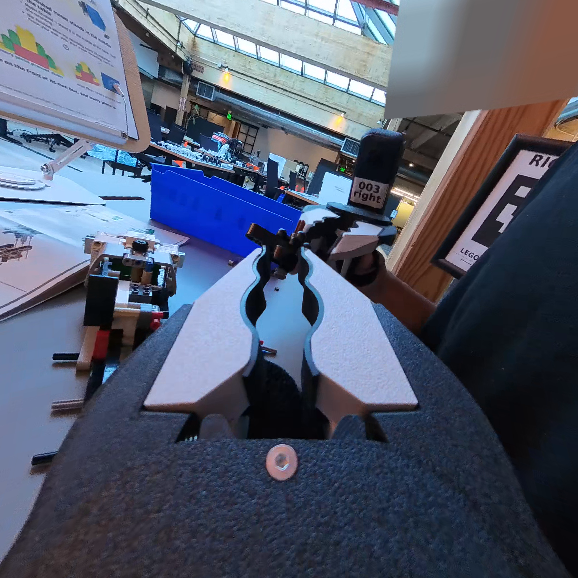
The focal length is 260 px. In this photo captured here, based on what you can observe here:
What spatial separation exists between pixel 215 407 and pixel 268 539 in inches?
1.15

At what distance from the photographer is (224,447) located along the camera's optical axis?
53 mm

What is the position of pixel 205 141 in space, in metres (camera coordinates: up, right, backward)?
(2.380, -1.359, -4.125)

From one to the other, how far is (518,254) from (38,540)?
335 millimetres

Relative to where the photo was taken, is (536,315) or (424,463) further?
(536,315)

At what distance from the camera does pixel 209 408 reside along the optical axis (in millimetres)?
65

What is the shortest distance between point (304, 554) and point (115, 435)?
0.146 ft

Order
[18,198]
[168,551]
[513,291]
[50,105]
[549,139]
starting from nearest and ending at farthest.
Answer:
[168,551] → [513,291] → [50,105] → [18,198] → [549,139]

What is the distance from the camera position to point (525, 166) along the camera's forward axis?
531 mm

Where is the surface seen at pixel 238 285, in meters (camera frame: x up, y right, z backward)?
(0.002, -0.021, -0.105)

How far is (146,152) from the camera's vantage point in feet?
10.201

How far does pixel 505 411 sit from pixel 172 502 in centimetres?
25.4

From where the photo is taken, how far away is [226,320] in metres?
0.089

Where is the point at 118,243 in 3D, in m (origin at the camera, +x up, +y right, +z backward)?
(0.042, -0.155, -0.235)

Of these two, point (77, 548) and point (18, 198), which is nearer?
point (77, 548)

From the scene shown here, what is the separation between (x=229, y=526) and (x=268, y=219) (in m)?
0.457

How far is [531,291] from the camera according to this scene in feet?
0.733

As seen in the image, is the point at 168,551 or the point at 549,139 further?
the point at 549,139

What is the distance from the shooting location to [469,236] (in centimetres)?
61.0

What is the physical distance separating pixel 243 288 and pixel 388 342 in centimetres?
5.5

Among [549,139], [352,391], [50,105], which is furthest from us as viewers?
[549,139]

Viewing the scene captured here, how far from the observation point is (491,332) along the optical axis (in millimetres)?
249

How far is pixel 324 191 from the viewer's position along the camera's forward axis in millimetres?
4128
